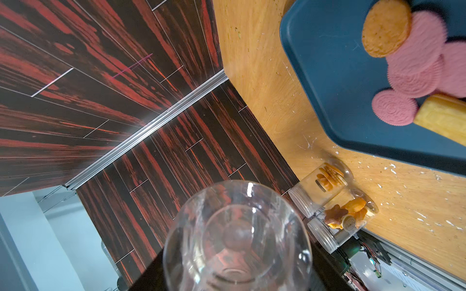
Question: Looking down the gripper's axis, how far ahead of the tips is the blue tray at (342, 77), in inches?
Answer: 6.7 inches.

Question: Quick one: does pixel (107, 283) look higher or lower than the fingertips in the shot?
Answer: In the shot, pixel (107, 283) appears lower than the fingertips.

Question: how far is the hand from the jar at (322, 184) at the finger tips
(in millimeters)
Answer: I estimate 315 millimeters.

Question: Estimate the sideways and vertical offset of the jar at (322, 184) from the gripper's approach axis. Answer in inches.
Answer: Aligning the claw with the jar at (322, 184) in the gripper's frame takes 7.2 inches to the right and 5.5 inches down.

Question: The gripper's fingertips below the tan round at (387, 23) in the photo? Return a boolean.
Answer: True.

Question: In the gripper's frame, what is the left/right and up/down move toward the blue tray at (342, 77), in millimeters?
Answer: Move the gripper 139 millimeters to the right and 66 millimeters up.

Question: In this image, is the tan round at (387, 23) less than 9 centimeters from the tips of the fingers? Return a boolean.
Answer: false

